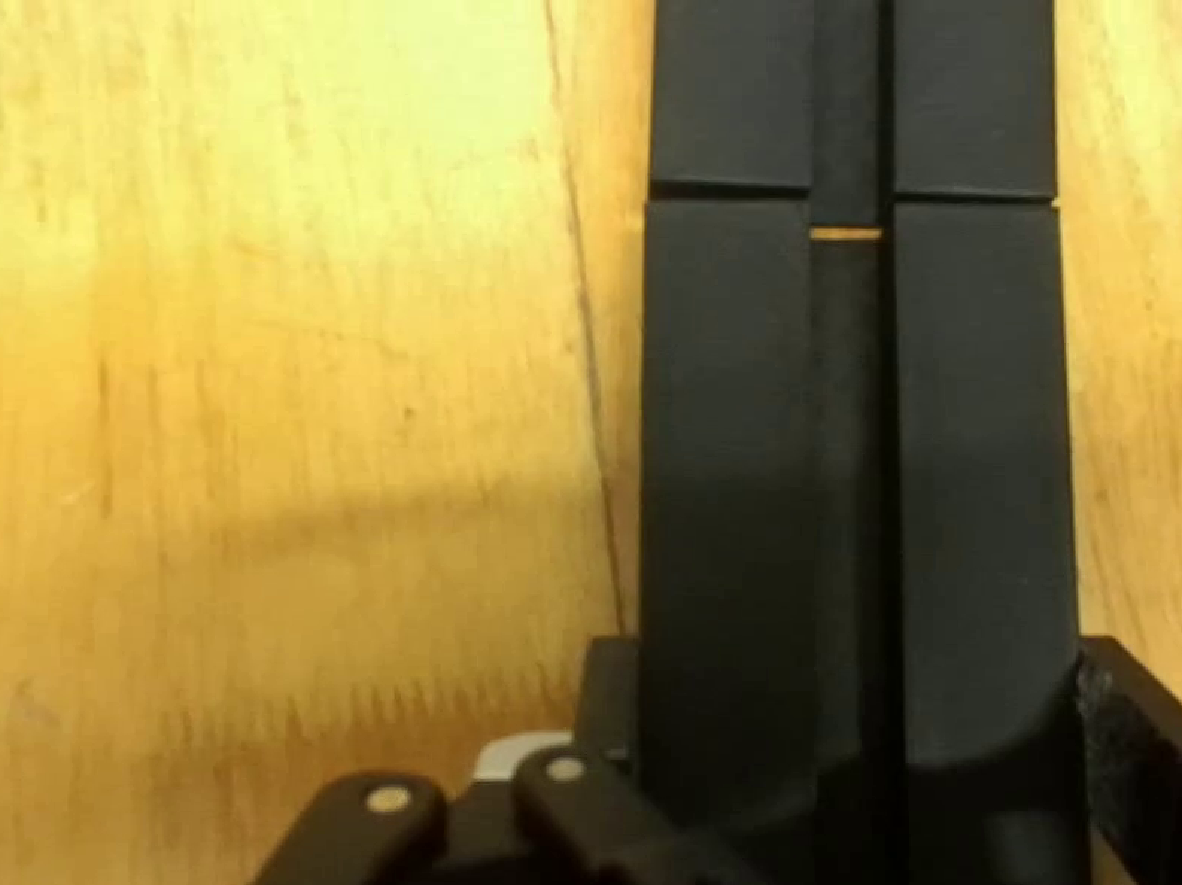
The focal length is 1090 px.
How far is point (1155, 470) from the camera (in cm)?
17.8
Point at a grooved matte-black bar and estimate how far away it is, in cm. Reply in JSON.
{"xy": [975, 106], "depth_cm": 17.0}
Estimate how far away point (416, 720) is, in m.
0.168
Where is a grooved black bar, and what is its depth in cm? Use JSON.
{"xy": [729, 46], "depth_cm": 17.1}
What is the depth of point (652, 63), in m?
0.185
